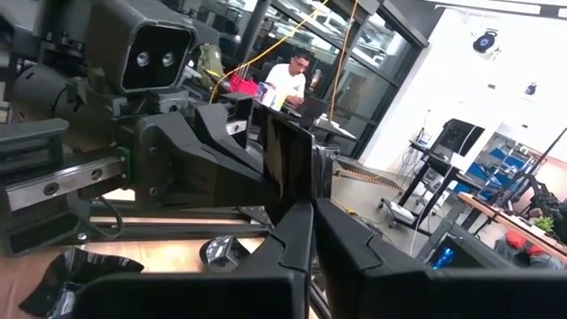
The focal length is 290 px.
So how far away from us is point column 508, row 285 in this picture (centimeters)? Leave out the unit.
3.5
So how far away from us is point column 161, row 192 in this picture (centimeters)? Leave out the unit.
16.4
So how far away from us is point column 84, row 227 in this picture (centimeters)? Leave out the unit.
36.3
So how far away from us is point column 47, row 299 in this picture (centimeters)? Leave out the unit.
27.3
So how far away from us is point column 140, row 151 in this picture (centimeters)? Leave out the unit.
14.6
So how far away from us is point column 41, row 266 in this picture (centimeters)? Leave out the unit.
32.3
